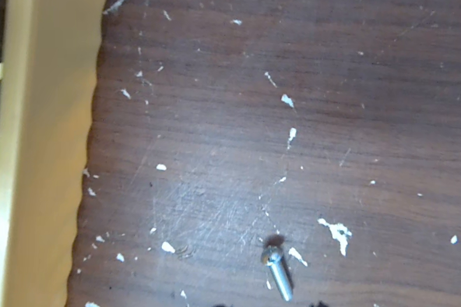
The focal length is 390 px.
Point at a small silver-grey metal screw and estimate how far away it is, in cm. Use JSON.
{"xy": [272, 255], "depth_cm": 16.8}
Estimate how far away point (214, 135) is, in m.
0.163
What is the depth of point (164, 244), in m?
0.174
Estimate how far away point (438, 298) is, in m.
0.171
